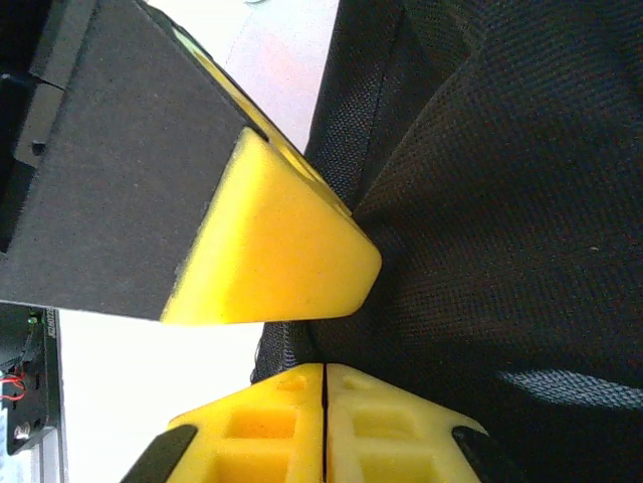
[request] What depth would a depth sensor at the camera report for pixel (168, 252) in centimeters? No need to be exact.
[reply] about 6 centimetres
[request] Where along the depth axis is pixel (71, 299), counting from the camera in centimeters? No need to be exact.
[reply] about 7 centimetres
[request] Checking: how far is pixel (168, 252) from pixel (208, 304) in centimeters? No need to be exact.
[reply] about 1 centimetre
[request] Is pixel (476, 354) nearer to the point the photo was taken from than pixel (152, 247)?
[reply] no
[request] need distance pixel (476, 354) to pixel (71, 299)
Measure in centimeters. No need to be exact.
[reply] about 8 centimetres
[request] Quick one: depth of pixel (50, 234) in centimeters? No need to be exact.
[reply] about 6 centimetres
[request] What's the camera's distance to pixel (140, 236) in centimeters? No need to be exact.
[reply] about 6 centimetres
